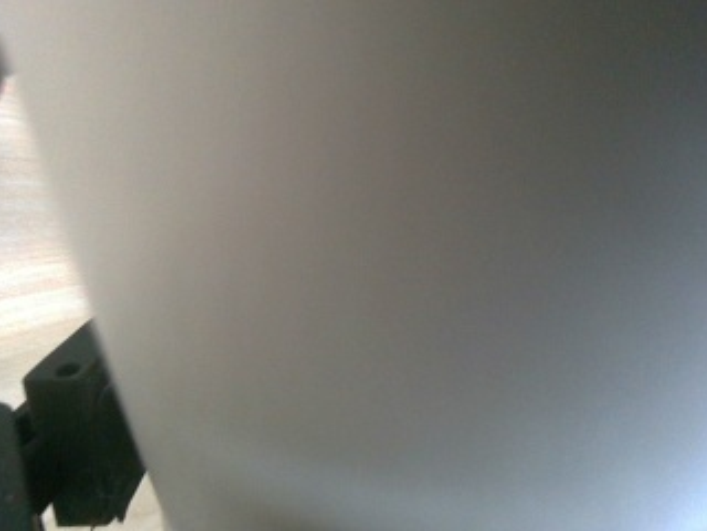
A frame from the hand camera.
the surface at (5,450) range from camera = 0.058 meters
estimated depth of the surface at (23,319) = 0.145 meters
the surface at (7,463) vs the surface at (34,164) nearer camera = The surface at (7,463)
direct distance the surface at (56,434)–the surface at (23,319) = 0.104 meters
